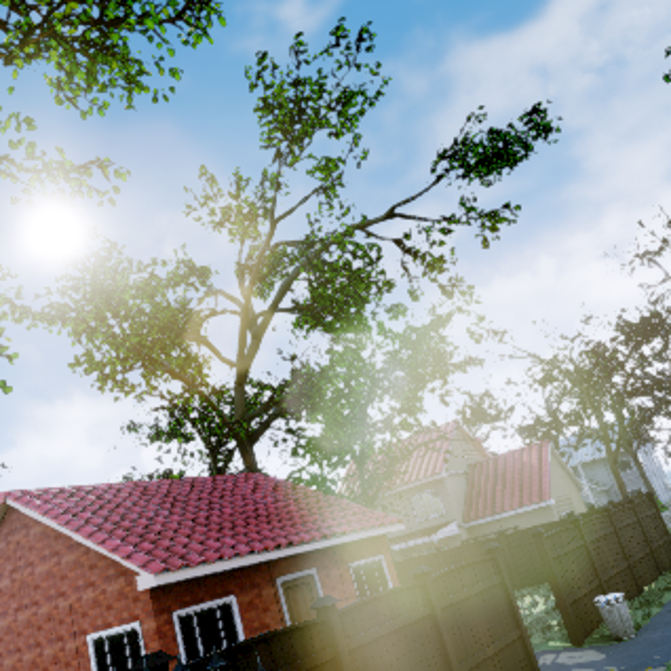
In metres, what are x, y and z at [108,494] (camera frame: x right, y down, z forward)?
(-6.75, 4.73, 19.22)

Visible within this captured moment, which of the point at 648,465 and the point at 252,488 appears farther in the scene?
the point at 648,465

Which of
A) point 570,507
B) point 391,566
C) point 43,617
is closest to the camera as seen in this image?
point 43,617

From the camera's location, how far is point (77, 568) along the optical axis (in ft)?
51.7

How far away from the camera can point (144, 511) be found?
17.8 m

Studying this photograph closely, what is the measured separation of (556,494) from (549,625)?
2205 cm

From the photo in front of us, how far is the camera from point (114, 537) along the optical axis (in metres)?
15.6

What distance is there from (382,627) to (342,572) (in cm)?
1040

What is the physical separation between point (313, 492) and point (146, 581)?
10.7 m

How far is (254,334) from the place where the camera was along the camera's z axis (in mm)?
35081

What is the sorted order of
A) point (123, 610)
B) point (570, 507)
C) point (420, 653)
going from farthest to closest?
point (570, 507) → point (123, 610) → point (420, 653)

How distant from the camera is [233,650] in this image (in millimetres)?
7510

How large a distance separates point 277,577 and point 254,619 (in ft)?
4.82

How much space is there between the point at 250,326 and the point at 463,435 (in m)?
17.2

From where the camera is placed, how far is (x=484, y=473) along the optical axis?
41.7m

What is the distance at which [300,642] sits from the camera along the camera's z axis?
27.6 feet

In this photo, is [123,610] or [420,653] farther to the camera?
[123,610]

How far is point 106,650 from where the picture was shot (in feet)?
48.7

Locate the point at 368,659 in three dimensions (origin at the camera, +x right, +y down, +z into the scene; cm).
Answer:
(41, 453, 933)

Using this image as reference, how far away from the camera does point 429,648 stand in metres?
10.6

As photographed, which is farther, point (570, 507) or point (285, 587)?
point (570, 507)

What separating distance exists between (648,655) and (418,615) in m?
5.44

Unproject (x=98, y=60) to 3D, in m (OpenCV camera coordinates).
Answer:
(-5.95, -6.77, 16.49)
